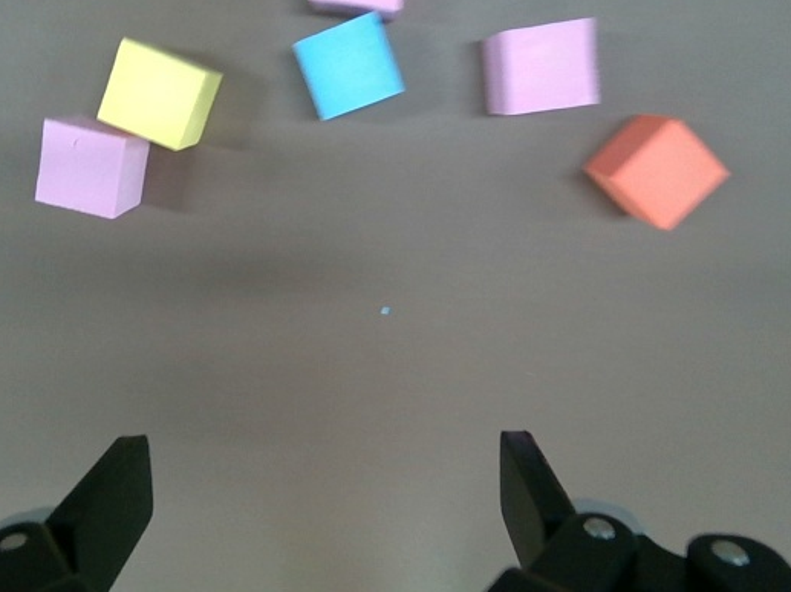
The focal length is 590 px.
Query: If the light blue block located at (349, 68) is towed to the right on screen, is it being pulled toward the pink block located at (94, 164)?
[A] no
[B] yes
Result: [A]
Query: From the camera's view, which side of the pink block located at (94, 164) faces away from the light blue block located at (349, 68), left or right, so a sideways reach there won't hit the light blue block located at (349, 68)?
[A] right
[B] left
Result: [B]
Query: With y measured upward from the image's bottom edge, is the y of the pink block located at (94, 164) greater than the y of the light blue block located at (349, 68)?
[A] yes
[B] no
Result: [B]
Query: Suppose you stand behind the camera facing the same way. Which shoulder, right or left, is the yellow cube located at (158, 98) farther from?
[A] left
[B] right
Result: [B]
